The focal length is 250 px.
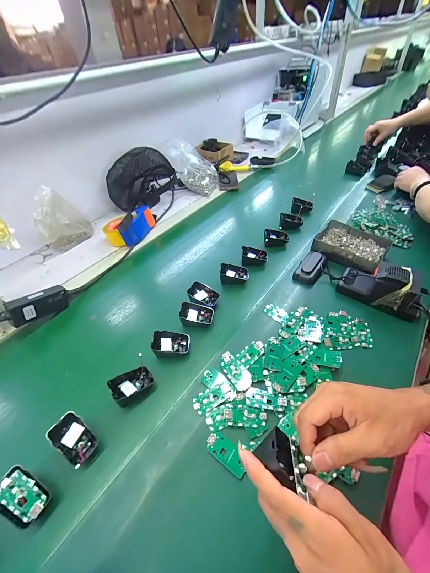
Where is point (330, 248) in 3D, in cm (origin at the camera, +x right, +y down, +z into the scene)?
(28.5, -9.4, 61.4)

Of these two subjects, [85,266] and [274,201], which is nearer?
[85,266]

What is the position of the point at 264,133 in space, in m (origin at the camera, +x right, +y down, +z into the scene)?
(0.284, -0.877, 1.422)

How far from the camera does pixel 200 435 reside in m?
0.374

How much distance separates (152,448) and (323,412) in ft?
0.878

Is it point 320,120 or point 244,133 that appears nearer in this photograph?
point 244,133

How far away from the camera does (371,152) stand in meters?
1.113

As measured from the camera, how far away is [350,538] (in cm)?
18.5

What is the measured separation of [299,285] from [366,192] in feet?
1.883

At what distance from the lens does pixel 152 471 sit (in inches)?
13.86

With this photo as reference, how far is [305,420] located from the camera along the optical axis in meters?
0.243

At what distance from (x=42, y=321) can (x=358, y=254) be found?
29.56 inches

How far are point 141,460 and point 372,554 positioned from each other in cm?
29.4

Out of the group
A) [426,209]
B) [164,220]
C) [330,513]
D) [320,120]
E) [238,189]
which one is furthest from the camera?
[320,120]

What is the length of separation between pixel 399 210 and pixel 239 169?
643mm

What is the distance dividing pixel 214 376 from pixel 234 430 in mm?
89

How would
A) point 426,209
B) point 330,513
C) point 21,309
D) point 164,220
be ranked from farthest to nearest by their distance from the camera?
point 164,220, point 426,209, point 21,309, point 330,513

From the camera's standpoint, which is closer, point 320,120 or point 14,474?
point 14,474

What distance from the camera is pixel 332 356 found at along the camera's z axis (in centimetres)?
43.6

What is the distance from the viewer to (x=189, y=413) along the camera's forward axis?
39.4cm

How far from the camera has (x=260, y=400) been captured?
39.9 centimetres

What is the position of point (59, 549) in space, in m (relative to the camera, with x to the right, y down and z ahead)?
(-0.185, 0.315, 0.297)

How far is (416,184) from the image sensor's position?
730mm
